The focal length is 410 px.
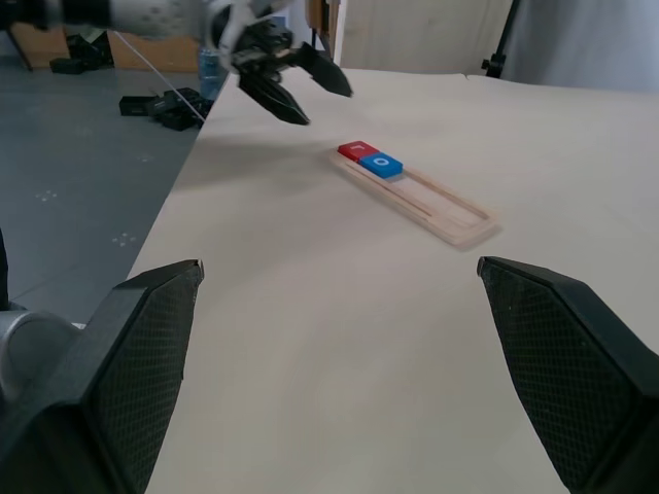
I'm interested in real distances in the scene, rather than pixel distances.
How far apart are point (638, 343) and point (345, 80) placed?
15.05 inches

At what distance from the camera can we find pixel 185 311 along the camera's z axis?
0.09 m

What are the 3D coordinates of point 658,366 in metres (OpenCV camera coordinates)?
(0.049, 0.018, 0.059)

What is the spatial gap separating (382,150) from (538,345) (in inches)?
15.96

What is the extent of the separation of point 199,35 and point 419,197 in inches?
10.14

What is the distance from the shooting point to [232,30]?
361 mm

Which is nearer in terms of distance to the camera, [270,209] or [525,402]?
[525,402]

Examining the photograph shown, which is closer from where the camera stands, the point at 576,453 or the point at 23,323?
the point at 576,453

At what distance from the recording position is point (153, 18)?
37.6cm

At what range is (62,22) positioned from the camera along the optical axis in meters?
0.38

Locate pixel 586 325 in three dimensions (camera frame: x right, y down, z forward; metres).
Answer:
(0.043, 0.013, 0.065)

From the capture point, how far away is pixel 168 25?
1.247ft

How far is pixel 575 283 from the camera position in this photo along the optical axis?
0.07m

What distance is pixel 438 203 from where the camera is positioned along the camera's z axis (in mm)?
371

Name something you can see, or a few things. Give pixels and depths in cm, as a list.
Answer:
- tray [450, 213]: 35.7 cm

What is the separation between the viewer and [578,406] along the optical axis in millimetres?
66

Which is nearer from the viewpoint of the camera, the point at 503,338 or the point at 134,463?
the point at 134,463

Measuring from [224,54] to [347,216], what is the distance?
0.625ft
